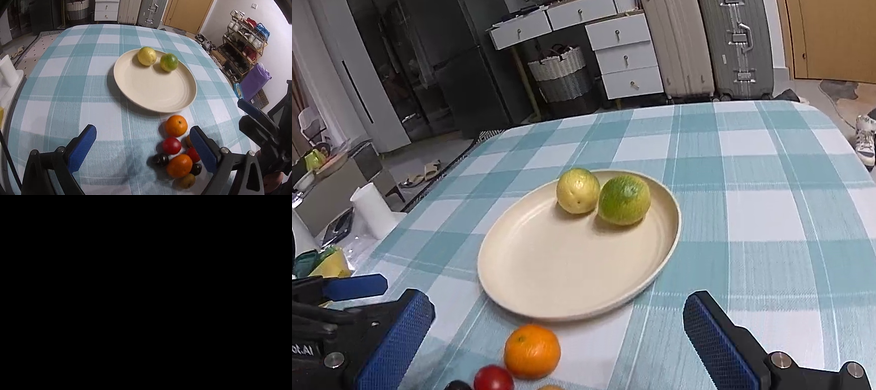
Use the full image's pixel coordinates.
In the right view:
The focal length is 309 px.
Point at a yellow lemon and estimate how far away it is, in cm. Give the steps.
Position in the image: (576, 191)
Opposite edges: (577, 167), (577, 215)
Size in pixels = 215 - 167 = 48 px
Real size ≈ 5.0 cm
Depth = focal length · real size / size in pixels = 309 · 5.0 / 48 = 32.2 cm
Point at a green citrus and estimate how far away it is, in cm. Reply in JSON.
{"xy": [625, 199], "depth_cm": 28.3}
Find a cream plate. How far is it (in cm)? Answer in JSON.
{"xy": [543, 263], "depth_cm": 30.1}
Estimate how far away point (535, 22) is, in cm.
165.4
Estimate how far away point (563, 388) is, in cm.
19.4
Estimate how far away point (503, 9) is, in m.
1.935
